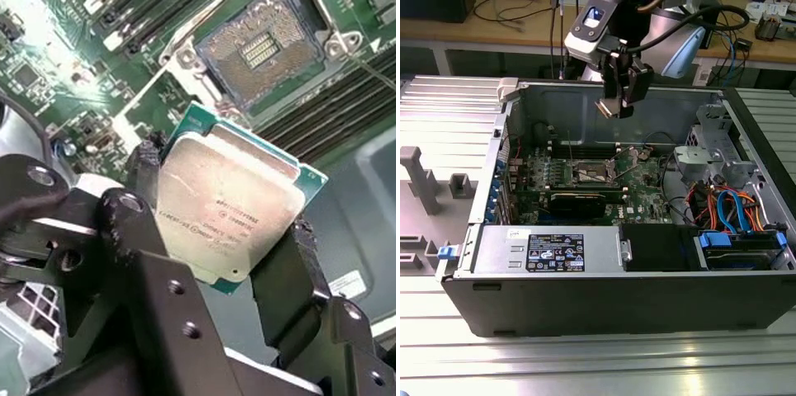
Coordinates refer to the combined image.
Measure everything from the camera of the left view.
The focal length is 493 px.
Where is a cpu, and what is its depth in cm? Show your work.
Location: (230, 215)
Edges: (160, 166), (280, 238)
Size in pixels = sqrt((280 - 160)^2 + (238 - 166)^2) = 140 px
Real size ≈ 4.3 cm
Depth = focal length * real size / size in pixels = 493 * 4.3 / 140 = 15.1 cm
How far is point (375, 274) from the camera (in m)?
0.242
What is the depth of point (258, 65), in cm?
29.0
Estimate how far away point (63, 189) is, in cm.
10.7
